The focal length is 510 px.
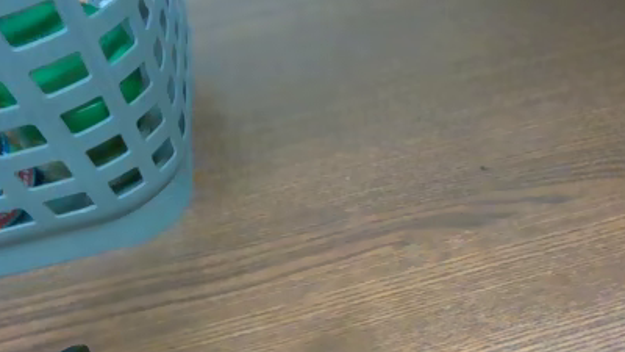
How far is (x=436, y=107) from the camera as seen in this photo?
35.6cm

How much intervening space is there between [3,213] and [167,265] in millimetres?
90

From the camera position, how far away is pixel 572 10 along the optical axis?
1.372ft

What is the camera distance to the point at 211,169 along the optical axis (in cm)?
35.0

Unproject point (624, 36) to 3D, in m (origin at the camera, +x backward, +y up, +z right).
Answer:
(-0.378, 0.111, 0.247)

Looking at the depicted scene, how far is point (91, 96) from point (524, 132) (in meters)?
0.252

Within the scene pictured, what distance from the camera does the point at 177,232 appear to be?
31.5 cm

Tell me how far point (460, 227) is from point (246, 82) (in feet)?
0.732

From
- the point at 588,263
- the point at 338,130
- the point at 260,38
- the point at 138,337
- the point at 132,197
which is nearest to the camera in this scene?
the point at 588,263

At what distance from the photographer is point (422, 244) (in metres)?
0.274

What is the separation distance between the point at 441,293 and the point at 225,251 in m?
0.125

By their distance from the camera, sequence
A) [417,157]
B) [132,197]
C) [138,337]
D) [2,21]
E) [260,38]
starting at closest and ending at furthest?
[2,21]
[138,337]
[132,197]
[417,157]
[260,38]

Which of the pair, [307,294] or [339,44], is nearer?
[307,294]

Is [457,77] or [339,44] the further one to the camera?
[339,44]

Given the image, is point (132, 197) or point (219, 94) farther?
point (219, 94)

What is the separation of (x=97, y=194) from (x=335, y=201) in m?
0.131

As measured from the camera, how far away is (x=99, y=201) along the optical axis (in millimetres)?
287

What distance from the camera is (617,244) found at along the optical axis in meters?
0.250

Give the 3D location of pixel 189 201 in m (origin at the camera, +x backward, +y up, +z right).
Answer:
(-0.331, -0.016, -0.077)

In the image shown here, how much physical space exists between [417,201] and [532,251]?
0.233 feet

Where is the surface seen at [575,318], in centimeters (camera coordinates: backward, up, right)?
(-22.7, -6.8, 12.5)

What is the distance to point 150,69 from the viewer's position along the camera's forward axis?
0.269m

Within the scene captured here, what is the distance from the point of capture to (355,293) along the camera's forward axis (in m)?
0.261
